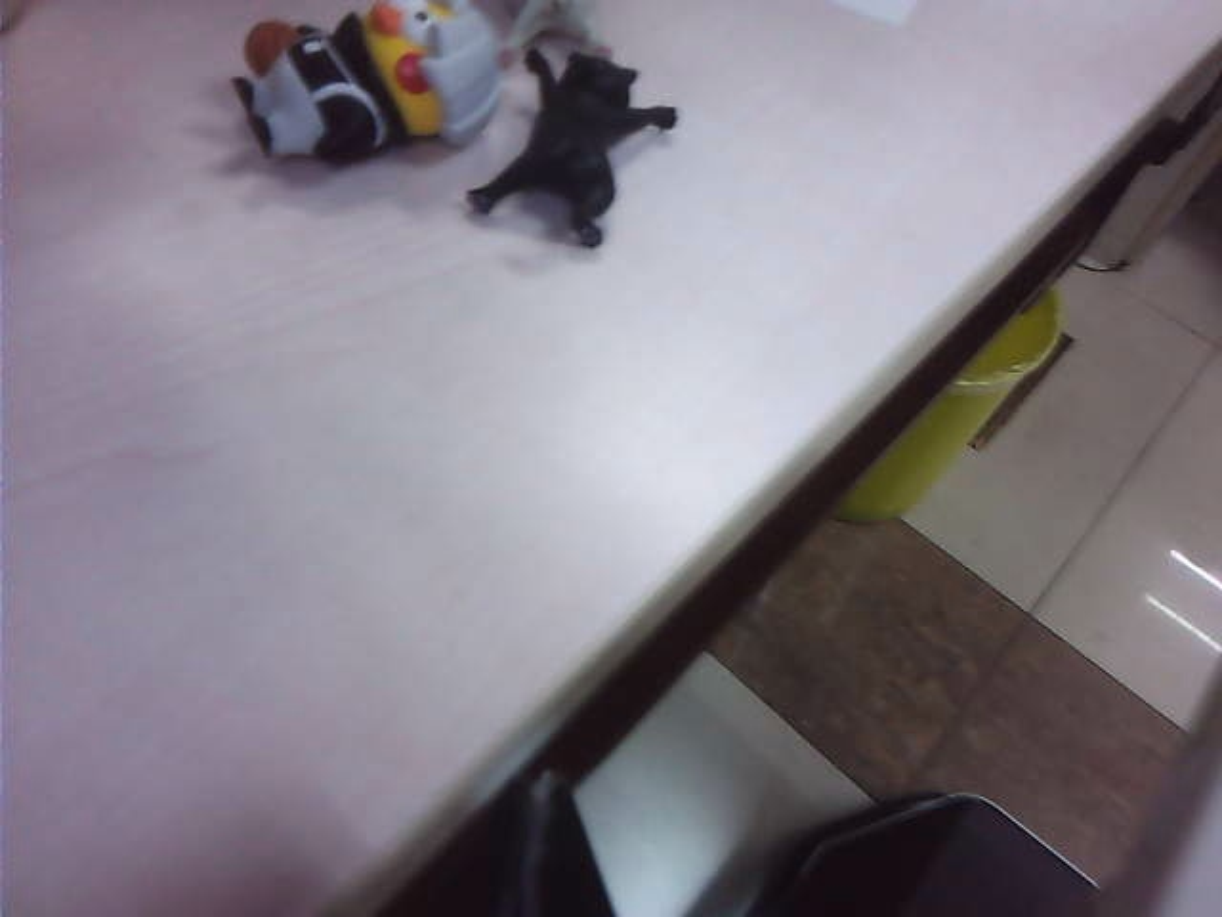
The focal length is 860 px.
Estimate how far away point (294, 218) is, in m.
0.209
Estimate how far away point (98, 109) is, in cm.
22.4
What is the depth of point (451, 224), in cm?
21.3
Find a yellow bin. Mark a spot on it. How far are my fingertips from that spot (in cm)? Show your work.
Where the fingertips would meet: at (542, 808), depth ≈ 9.5 cm
Yellow bin: at (930, 444), depth ≈ 88.4 cm
Forward = object depth - fingertip depth = 88.4 - 9.5 = 78.9 cm
Right of the fingertips ≈ 31.9 cm
Down from the fingertips ≈ -5.5 cm
Straight-line distance = √(forward² + right² + down²) = √(78.9² + 31.9² + (-5.5)²) = 85.3 cm
